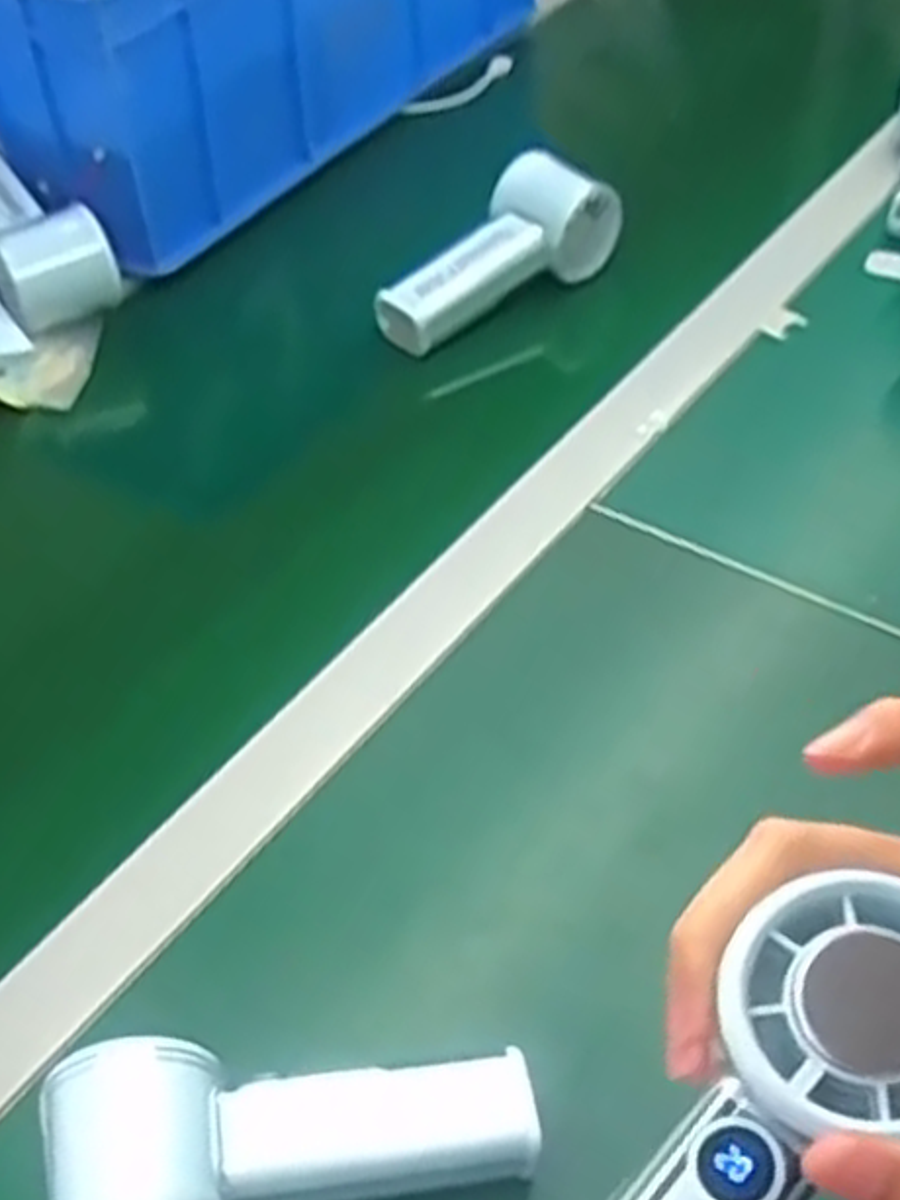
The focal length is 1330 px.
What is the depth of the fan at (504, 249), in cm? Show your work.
Edges: (414, 357), (594, 178)
Physical span ~ 14.4 cm
Span in pixels = sqrt((594 - 414)**2 + (357 - 178)**2) = 254 px
Depth = focal length * physical span / span in pixels = 1330 * 14.4 / 254 = 75.4 cm
